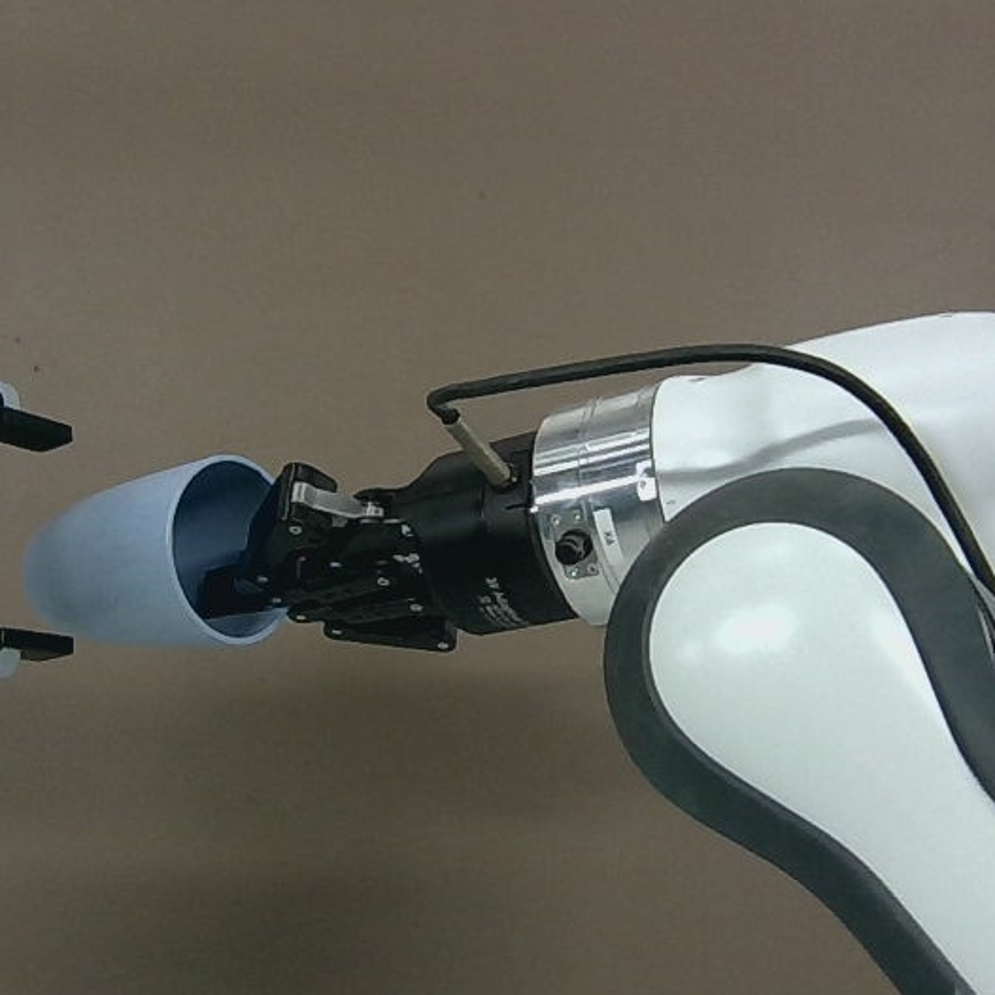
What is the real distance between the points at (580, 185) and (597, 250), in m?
0.046
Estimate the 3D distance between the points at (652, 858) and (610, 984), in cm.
8.4
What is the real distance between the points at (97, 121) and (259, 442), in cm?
25.0
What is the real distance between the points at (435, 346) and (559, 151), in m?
0.159
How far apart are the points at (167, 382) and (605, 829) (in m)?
0.413
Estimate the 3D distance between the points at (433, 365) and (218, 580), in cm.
32.9
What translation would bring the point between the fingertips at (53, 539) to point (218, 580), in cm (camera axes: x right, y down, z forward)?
6.7, 1.9, 1.7
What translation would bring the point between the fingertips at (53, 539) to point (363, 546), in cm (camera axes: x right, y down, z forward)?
13.7, 0.2, -4.6
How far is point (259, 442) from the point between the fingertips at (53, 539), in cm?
30.9
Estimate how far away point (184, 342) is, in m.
0.866
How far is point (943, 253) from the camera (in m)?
0.873
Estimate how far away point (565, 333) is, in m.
0.868
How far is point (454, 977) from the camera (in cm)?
82.3
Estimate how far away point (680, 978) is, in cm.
82.7
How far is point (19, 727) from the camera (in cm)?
84.1
